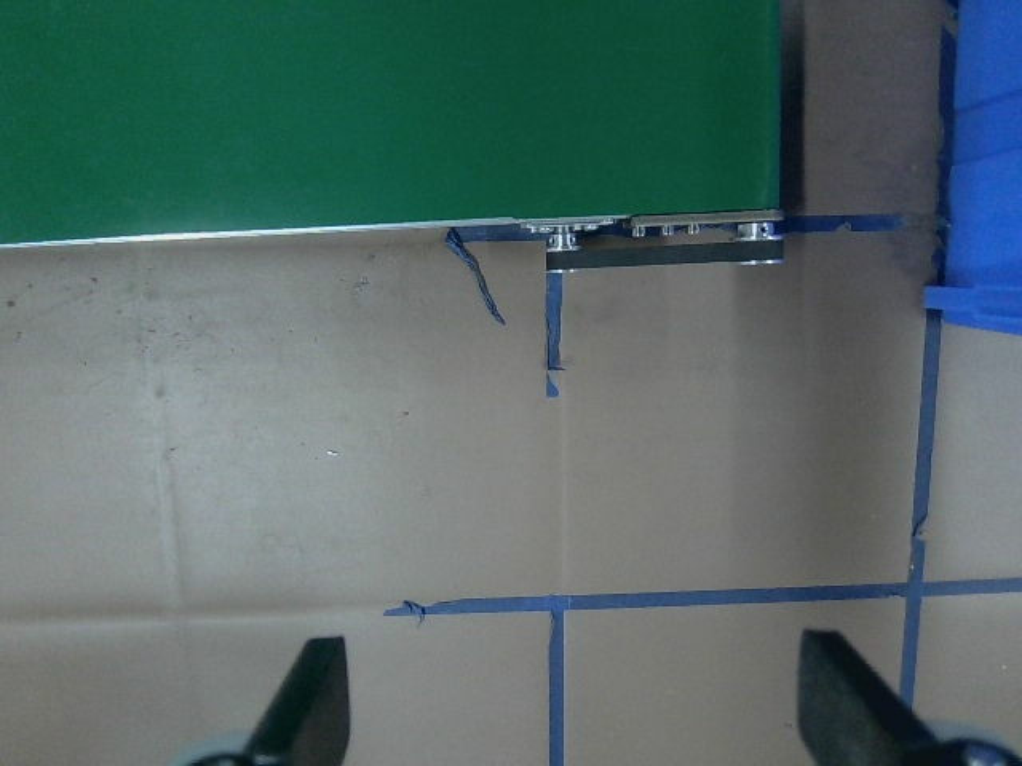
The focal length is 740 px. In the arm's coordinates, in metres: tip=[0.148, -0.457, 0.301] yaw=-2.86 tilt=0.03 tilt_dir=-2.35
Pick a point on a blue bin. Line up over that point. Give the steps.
Blue bin: at (981, 294)
Going straight down, the gripper lands at: (521, 428)
Error right in the picture ≈ 0.252 m
Error up in the picture ≈ 0.077 m
Picture right, in the arm's axes = (cos(yaw), sin(yaw)) = (cos(-2.86), sin(-2.86)) = (-0.961, -0.278)
Picture up, in the arm's axes = (-sin(yaw), cos(yaw)) = (0.278, -0.961)
Move = error right × picture right + error up × picture up = 0.252 × (-0.961, -0.278) + 0.077 × (0.278, -0.961) = (-0.221, -0.144) m
Target = tip + move = (0.148, -0.457) + (-0.221, -0.144) = (-0.073, -0.601) m
Distance to move = √((-0.221)² + (-0.144)²) = 0.264 m
Already lined up (within 0.02 m)? 0.264 ≥ 0.02, so no
